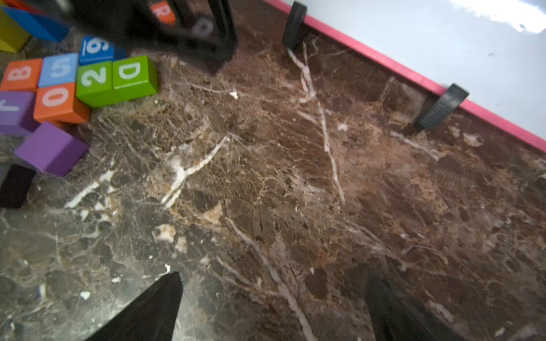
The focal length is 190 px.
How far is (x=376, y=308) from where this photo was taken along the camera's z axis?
3.37 inches

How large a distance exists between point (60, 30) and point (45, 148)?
13.8 cm

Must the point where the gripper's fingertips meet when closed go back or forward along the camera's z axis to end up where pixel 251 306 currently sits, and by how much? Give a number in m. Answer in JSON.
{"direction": "forward", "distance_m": 0.030}

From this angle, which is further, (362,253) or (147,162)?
(147,162)

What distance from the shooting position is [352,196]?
0.148 metres

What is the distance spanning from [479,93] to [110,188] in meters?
0.289

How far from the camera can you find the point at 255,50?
193 mm

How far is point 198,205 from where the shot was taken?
0.476 feet

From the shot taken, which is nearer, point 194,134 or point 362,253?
point 362,253

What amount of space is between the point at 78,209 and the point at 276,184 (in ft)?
0.494

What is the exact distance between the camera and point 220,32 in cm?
11.2

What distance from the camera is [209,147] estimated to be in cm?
16.0

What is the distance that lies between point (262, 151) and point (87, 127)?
153 mm

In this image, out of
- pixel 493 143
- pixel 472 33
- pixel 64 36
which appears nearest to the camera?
pixel 472 33

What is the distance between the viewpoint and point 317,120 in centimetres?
16.8

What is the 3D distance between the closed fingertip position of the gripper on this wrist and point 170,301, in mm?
47

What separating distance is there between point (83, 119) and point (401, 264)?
27.2 cm

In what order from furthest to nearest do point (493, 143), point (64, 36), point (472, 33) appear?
point (64, 36)
point (493, 143)
point (472, 33)

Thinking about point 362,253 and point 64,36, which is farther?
point 64,36

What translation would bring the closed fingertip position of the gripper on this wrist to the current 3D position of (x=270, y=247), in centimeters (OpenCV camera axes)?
(0.0, -0.3, 4.1)

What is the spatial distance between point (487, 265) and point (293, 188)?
0.143m

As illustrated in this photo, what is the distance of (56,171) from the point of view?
14.4 centimetres

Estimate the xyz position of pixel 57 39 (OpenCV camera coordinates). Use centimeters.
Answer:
(-21.5, -12.9, 19.4)

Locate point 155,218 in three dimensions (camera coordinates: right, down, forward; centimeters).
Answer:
(-8.5, 3.0, 14.2)

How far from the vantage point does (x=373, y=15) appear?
15.1 cm

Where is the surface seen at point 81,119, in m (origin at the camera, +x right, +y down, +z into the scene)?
(-0.160, -0.044, 0.161)

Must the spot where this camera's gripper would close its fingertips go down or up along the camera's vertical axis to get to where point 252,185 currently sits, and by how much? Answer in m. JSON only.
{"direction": "up", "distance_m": 0.043}
